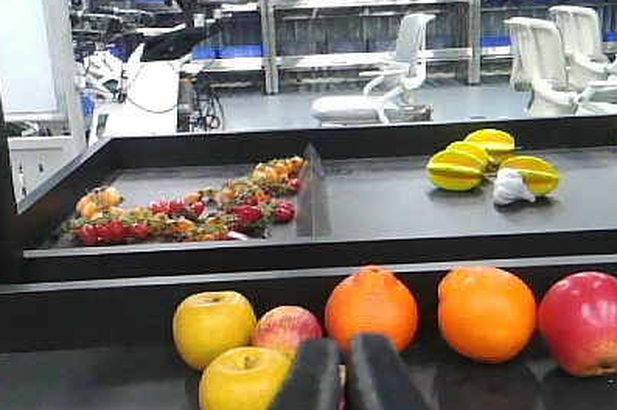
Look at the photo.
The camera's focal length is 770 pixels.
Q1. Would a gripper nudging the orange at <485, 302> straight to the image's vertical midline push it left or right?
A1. Left

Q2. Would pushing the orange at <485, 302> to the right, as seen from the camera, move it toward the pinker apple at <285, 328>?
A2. No

